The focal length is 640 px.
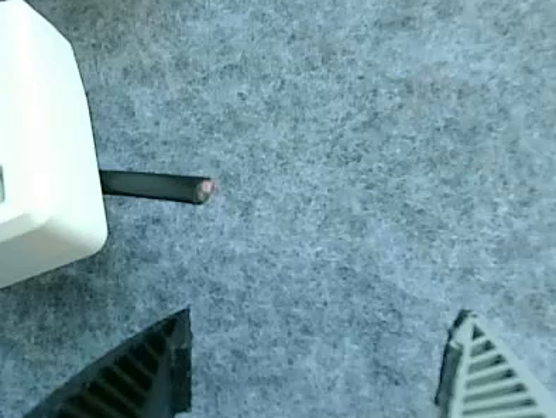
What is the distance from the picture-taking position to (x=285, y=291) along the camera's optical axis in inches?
5.04

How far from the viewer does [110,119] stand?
0.128 metres

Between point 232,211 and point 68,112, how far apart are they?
0.124 ft

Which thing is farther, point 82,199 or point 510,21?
point 510,21

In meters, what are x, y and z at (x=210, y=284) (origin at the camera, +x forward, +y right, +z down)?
(0.127, -0.013, 0.015)

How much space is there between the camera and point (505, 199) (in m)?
0.133

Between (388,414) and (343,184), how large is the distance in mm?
47

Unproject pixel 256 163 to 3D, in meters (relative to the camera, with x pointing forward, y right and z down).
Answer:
(0.130, -0.004, -0.009)

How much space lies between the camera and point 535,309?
5.19 inches

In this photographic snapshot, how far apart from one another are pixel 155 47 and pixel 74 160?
37 millimetres

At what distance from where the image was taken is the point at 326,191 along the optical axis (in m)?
0.131

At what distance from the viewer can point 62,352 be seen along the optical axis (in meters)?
0.123

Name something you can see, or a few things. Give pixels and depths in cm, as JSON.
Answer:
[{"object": "white four-slot outlet block", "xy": [2, 150], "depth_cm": 9.7}]

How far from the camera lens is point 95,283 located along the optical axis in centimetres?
12.5

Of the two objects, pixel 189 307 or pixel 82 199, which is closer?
pixel 82 199

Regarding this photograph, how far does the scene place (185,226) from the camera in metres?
0.127

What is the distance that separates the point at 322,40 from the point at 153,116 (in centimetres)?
3.8
